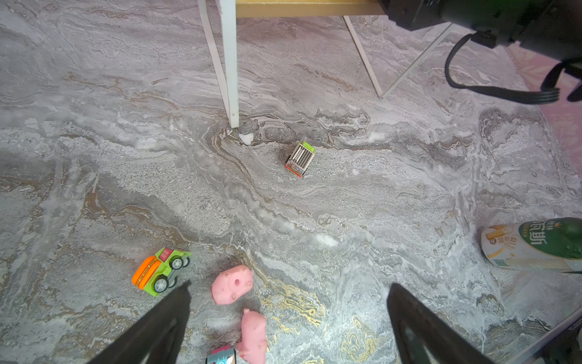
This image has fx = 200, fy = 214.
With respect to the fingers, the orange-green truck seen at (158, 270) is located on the left.
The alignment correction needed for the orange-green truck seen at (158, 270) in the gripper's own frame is 13.3 cm to the left and 8.6 cm down.
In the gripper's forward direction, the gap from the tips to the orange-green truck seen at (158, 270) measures 8.5 cm.
